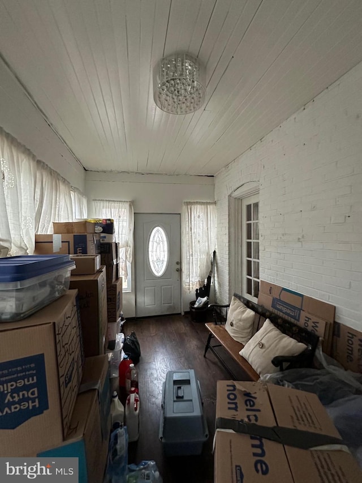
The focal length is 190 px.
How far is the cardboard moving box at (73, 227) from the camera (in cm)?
172.0
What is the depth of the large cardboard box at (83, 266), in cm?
133.4
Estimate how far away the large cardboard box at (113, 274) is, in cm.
187.0
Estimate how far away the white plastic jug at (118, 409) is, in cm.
140.9
